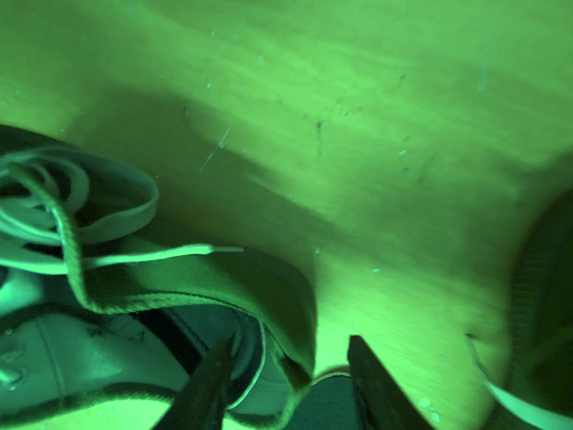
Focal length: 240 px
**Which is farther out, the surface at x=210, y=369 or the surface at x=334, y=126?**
The surface at x=334, y=126.

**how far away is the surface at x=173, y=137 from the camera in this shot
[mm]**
207 millimetres.

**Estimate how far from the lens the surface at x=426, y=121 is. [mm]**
194 millimetres.

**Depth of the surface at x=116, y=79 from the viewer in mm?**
217 millimetres.

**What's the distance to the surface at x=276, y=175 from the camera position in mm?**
198 millimetres.

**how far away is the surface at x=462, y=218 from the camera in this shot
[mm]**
184 millimetres.

